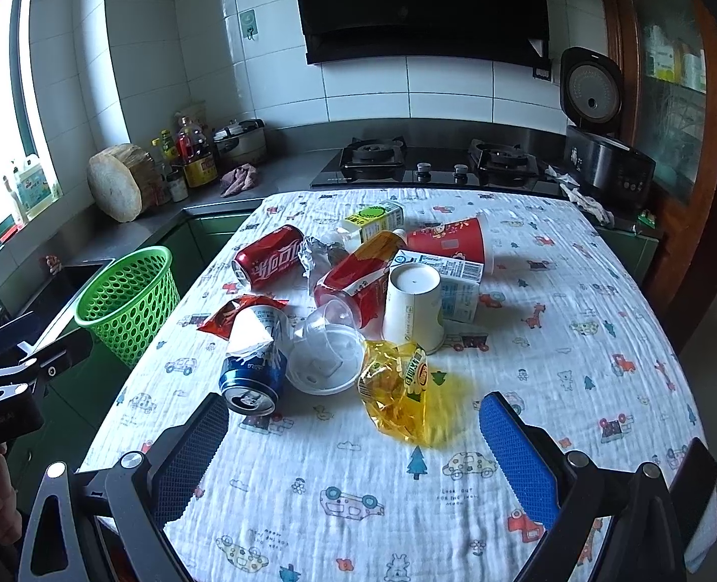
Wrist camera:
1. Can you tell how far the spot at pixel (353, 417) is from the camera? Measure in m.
0.282 m
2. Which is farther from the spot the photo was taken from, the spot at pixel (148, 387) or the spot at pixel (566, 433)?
the spot at pixel (148, 387)
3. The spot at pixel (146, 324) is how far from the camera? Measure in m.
0.501 m
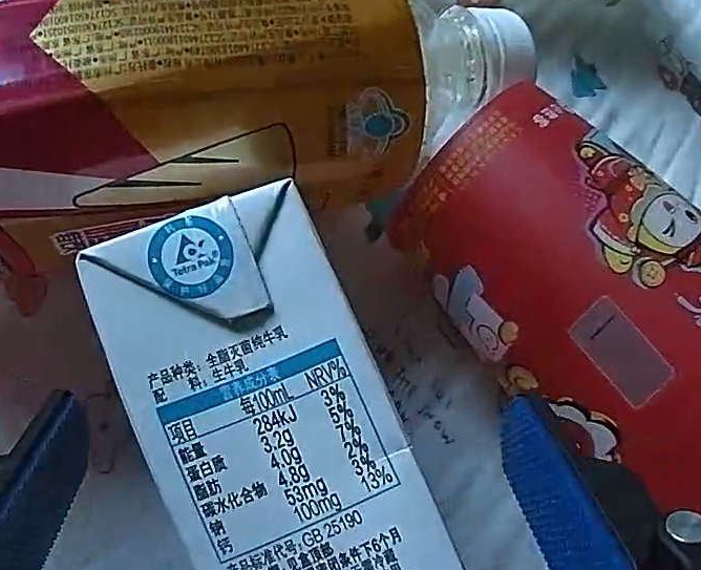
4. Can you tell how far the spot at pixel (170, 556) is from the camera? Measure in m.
0.149 m
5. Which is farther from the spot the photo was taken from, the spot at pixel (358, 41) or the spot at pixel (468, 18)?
the spot at pixel (468, 18)
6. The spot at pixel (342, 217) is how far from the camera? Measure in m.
0.182 m
